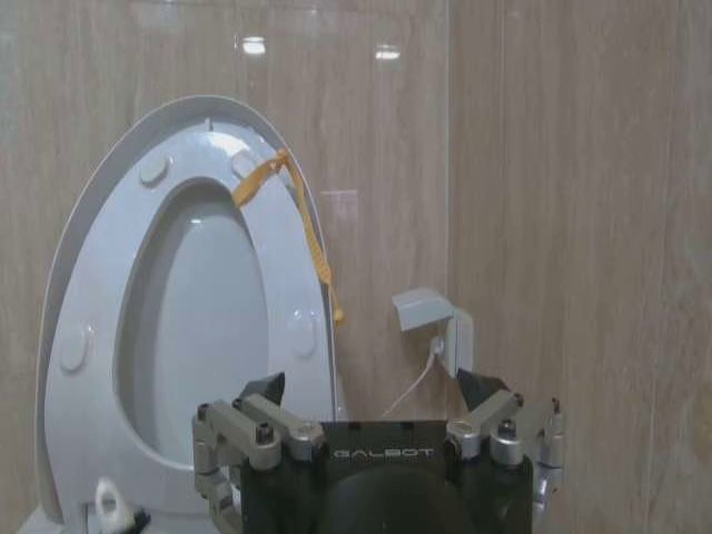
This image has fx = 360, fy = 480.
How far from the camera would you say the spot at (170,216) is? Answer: About 53.1 cm.
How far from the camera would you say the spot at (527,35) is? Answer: About 53.7 cm.
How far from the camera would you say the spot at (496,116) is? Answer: About 63.3 cm.
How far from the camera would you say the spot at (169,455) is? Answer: About 49.1 cm.
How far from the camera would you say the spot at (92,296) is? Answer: About 48.2 cm.
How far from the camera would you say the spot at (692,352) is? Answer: About 29.8 cm.
